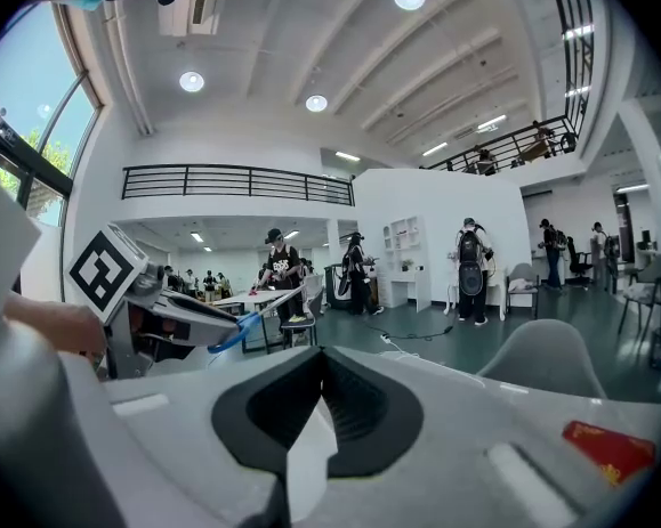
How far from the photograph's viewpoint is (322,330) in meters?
2.678

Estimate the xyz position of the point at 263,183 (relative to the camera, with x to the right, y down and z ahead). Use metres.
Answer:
(-1.621, -1.966, 3.781)

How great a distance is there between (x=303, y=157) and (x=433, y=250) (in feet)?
13.604

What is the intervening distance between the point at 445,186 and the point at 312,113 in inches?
185.46

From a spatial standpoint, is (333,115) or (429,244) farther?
(333,115)

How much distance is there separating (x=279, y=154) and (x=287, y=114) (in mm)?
1571

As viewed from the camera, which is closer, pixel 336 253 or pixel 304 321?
pixel 304 321

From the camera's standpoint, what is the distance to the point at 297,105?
4188 millimetres

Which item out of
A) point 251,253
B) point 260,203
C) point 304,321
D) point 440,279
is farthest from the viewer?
point 251,253

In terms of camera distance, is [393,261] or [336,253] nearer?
[393,261]

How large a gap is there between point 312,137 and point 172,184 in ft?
13.325

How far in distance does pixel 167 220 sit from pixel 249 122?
11.122 feet

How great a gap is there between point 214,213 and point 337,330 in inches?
131.07

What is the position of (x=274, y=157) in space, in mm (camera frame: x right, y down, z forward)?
(-1476, -2836, 4042)

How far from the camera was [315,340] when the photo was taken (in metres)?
2.078

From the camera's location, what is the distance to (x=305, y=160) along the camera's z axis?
4.465 m

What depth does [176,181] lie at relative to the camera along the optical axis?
276.9 centimetres

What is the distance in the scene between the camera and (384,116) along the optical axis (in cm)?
475.8

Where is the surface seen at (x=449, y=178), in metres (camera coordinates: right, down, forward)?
(2.200, -1.572, 2.650)

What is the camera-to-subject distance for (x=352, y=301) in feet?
11.489

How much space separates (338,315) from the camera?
3.386m

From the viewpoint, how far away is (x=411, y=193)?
332.2cm

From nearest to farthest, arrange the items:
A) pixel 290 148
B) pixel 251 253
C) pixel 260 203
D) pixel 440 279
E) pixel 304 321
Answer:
pixel 304 321, pixel 440 279, pixel 260 203, pixel 290 148, pixel 251 253
